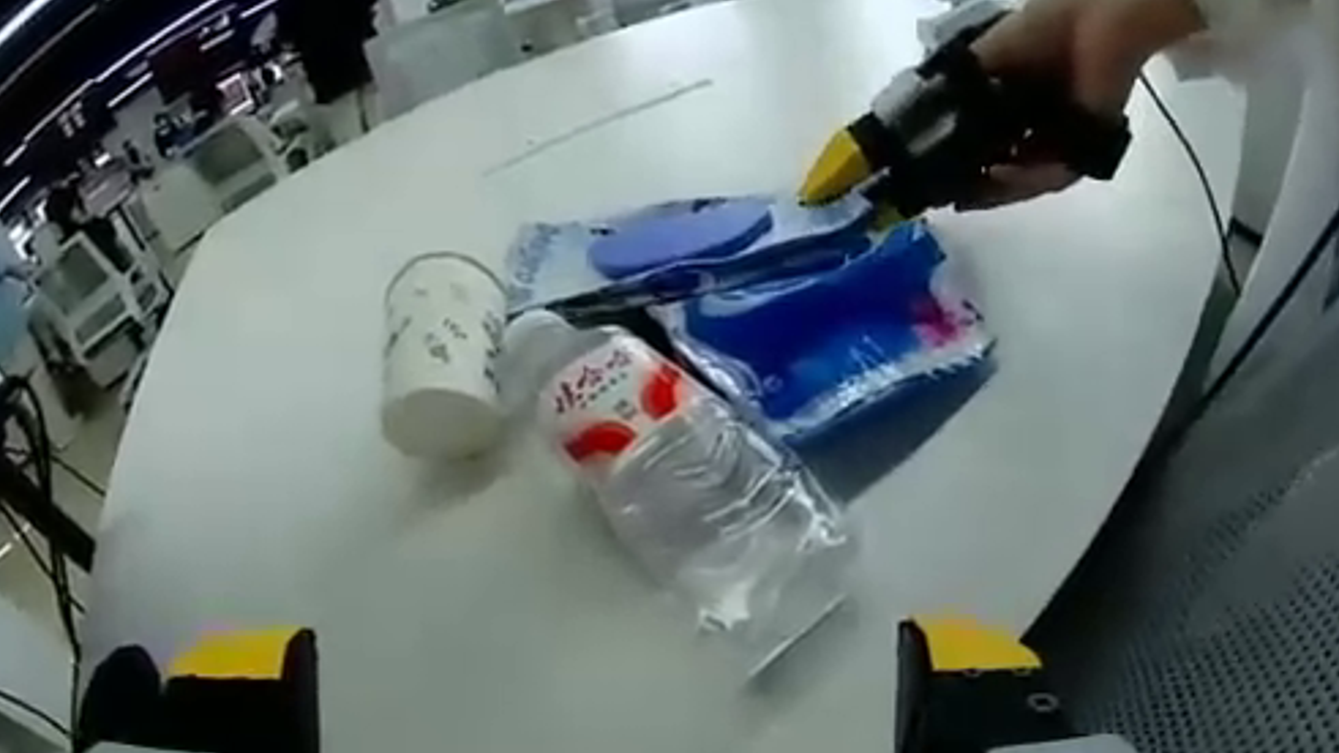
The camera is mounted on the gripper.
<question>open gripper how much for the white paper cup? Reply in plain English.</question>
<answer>The white paper cup: about 4.8 cm.</answer>
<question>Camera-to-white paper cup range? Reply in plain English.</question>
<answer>25.0 cm or so.</answer>
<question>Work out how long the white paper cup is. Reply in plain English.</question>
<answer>Looks like 9.4 cm.</answer>
